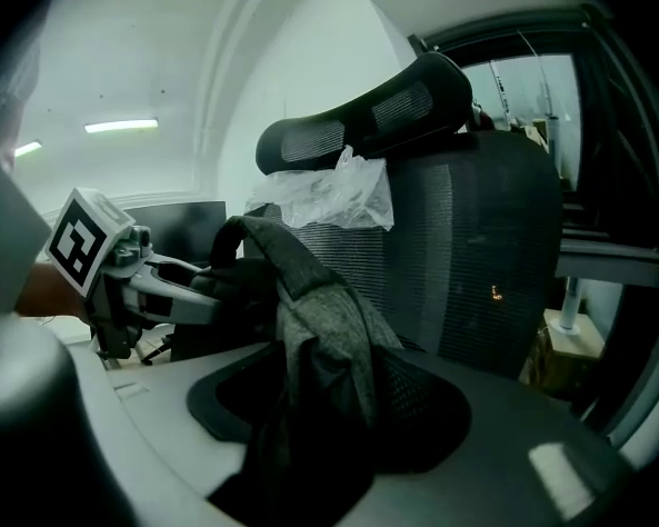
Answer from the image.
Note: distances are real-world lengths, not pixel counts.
what is distance between the spot at pixel x=186, y=182 and the spot at pixel x=209, y=204
3229 mm
Compute the depth of the spot at pixel x=308, y=282 in camera coordinates.
97 mm
Estimate how far from the lens the spot at pixel x=312, y=133 is.
258 mm
How far off is the spot at pixel x=186, y=182 from whoever took this picture?
2766 mm
Are the camera and the spot at pixel x=375, y=197 more than 88 mm apart?
yes
Pick the farther one: the spot at pixel x=261, y=242 or the spot at pixel x=209, y=204.
the spot at pixel x=209, y=204
For this image, determine the depth of the spot at pixel x=193, y=230.
894 mm
What is the Euclidean distance between the spot at pixel x=261, y=242 and the spot at pixel x=312, y=133?
269 mm
